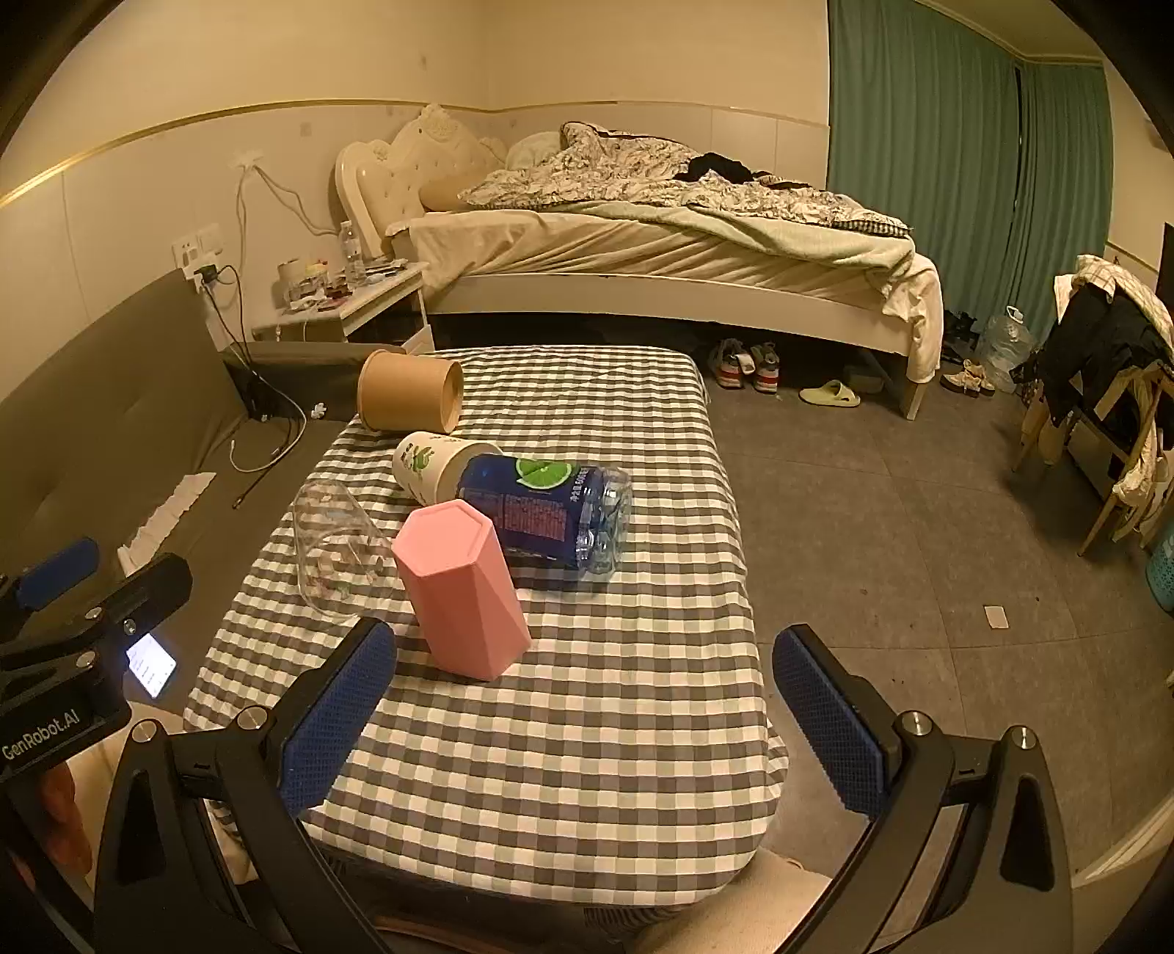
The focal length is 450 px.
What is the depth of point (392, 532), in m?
0.345
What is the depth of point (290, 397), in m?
0.878
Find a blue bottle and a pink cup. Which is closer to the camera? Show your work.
Blue bottle: at (560, 511), depth ~ 27.4 cm
Pink cup: at (446, 551), depth ~ 20.7 cm
Compare the depths: 20.7 < 27.4
Answer: pink cup
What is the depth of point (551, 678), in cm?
25.2
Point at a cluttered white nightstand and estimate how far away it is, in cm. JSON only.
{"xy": [373, 299], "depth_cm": 109.3}
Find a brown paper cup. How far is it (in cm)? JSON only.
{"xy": [405, 392], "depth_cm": 39.5}
